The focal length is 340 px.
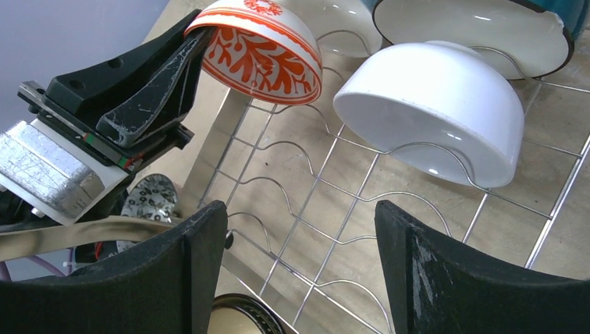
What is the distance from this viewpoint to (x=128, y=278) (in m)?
0.069

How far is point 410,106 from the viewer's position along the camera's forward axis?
0.187 metres

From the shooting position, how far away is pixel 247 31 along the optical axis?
8.69 inches

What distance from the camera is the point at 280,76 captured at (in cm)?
28.3

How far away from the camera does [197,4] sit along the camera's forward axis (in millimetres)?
570

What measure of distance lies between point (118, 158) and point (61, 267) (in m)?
0.405

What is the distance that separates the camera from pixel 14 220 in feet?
0.631

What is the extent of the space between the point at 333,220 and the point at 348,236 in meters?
0.022

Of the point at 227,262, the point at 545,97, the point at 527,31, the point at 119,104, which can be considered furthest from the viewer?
the point at 227,262

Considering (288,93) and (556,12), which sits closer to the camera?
(556,12)

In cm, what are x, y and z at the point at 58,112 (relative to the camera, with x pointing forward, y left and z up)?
(19.5, 13.4, 3.1)

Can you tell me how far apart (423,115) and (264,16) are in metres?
0.120

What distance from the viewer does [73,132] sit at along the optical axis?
19.9 cm

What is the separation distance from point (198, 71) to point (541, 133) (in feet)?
0.852

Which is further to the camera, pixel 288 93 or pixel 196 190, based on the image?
pixel 196 190

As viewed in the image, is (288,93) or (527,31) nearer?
(527,31)

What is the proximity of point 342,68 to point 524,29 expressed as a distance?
188 millimetres

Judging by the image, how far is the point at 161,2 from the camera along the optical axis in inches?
25.94

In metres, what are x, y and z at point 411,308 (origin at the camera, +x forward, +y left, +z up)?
(0.100, -0.035, -0.043)

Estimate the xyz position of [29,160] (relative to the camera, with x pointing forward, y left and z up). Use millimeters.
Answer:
(177, 137, 3)

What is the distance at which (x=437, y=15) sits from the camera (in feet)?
0.699

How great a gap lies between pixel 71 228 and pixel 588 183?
1.087 feet

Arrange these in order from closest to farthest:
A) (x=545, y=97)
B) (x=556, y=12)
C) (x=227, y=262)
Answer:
(x=556, y=12) → (x=545, y=97) → (x=227, y=262)
